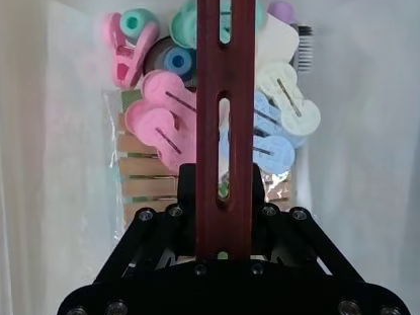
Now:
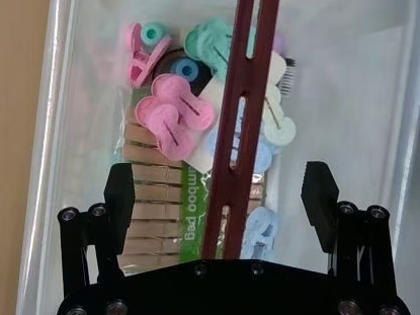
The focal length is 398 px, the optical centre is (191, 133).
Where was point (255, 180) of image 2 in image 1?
[280, 179]
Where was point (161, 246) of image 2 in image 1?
hidden
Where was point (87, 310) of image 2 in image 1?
on the gripper
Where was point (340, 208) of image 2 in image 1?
on the gripper
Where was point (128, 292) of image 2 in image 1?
on the gripper
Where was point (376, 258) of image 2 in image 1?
on the gripper
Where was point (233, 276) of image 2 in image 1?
on the gripper
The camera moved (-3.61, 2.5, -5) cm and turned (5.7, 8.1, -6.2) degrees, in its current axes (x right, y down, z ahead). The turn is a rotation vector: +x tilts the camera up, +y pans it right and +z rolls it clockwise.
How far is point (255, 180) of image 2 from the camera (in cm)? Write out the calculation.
In image 1: (280, 179)
Lens distortion: small
Without the rotation = (280, 179) rotated by (-5.7, -8.1, 6.2) degrees = (216, 225)
Shift in y = 225 − 180 = 45 px
Pixels from centre = 225 − 133 = 92 px
Depth = (focal length × move down − pixels from centre × move ahead) / shift = (398 × 2.5 − 92 × (-5)) / 45 = (995 − (-460)) / 45 = 1455 / 45 = 32.3 cm
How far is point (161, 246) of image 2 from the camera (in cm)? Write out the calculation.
In image 1: hidden, so can't triangulate
Estimated depth ≈ 31.4 cm
